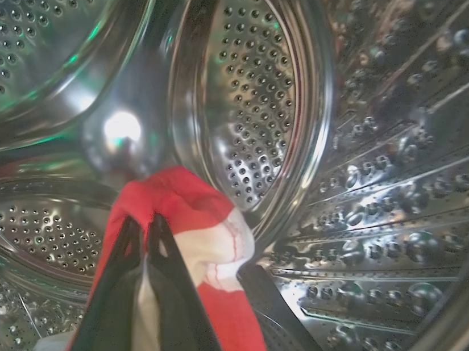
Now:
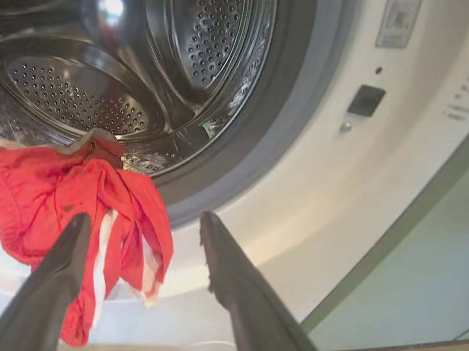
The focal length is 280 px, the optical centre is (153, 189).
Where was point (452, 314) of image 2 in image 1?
out of view
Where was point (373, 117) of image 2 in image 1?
out of view
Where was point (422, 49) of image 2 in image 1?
out of view
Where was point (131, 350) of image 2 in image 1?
out of view
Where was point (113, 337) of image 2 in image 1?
out of view
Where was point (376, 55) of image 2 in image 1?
out of view
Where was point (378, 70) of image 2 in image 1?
out of view
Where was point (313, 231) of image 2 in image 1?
out of view
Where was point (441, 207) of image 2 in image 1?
out of view
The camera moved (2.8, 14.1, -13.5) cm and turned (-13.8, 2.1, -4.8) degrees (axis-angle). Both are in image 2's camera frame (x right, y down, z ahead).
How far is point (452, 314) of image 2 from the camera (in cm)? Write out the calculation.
Match in image 1: out of view, so can't triangulate
Depth ≈ 44.3 cm
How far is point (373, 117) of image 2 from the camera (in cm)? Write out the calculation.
Match in image 1: out of view, so can't triangulate
Depth ≈ 21.3 cm
